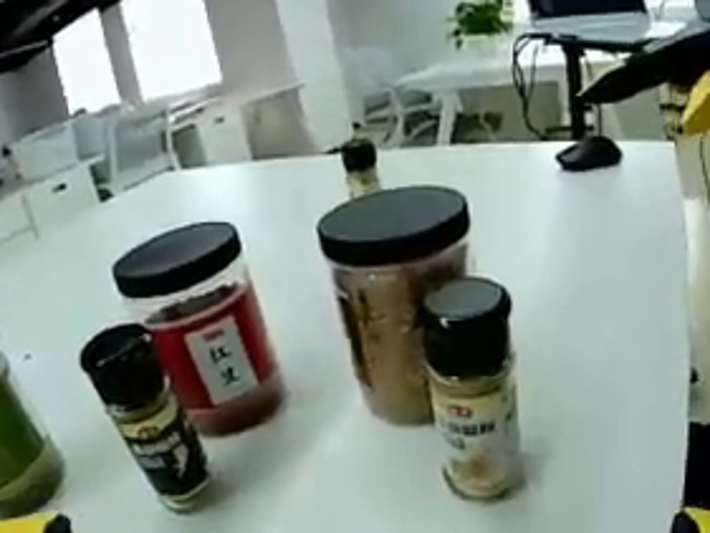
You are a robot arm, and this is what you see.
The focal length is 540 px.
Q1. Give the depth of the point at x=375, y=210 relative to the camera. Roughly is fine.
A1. About 0.3 m.

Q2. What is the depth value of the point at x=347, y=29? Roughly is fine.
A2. About 5.1 m.

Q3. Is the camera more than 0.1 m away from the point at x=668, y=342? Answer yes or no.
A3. Yes.

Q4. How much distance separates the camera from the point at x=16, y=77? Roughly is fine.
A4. About 6.1 m.

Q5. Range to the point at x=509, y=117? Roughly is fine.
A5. About 2.8 m.

